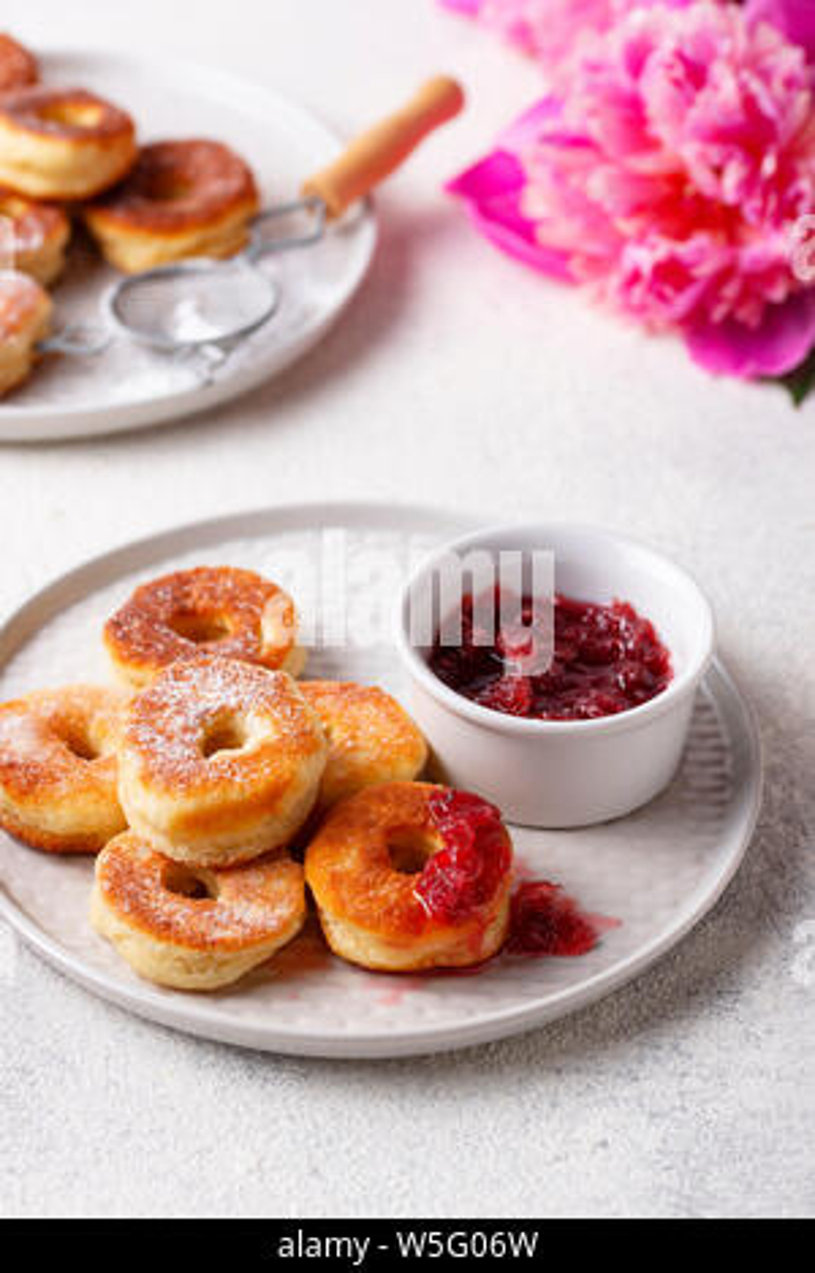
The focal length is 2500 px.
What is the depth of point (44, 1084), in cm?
65.8
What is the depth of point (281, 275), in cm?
96.1
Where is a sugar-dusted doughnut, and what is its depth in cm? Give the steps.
Location: (221, 761)
Endpoints: (148, 840), (294, 682)
Apparent size = sqrt((294 - 148)^2 + (840 - 682)^2) = 215 px
True size ≈ 5.8 cm
Distance = focal length * true size / apparent size = 2500 * 5.8 / 215 = 67.4 cm
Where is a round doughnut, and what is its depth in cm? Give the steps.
Location: (194, 913)
Endpoints: (91, 905), (302, 921)
Apparent size = sqrt((302 - 91)^2 + (921 - 905)^2) = 212 px
True size ≈ 5.6 cm
Distance = focal length * true size / apparent size = 2500 * 5.6 / 212 = 66.0 cm
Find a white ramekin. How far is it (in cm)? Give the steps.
Location: (569, 747)
Endpoints: (501, 810), (647, 549)
Apparent size = sqrt((647 - 501)^2 + (810 - 549)^2) = 299 px
True size ≈ 8.5 cm
Distance = focal length * true size / apparent size = 2500 * 8.5 / 299 = 71.1 cm
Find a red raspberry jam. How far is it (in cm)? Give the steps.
Location: (577, 669)
Endpoints: (430, 658), (669, 663)
Apparent size = sqrt((669 - 430)^2 + (663 - 658)^2) = 239 px
True size ≈ 6.9 cm
Distance = focal length * true size / apparent size = 2500 * 6.9 / 239 = 72.2 cm
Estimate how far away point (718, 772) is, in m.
0.738
